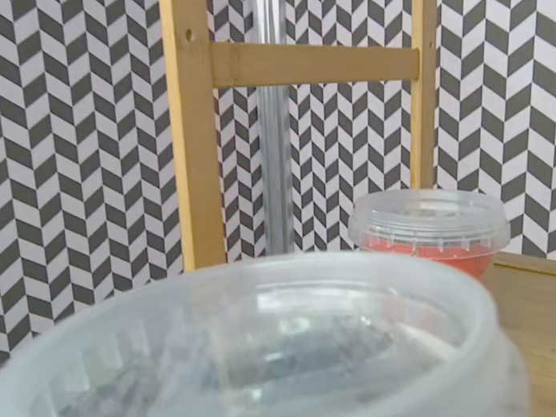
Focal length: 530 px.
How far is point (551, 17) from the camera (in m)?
0.493
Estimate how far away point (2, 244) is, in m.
0.568
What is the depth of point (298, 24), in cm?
72.6
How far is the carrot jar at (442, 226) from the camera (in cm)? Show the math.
Physical size: about 6.6 cm
Opposite edges: (356, 205), (506, 242)
Apparent size = sqrt((506 - 356)^2 + (242 - 205)^2) = 154 px
Distance = focal length * physical size / apparent size = 530 * 6.6 / 154 = 22.7 cm
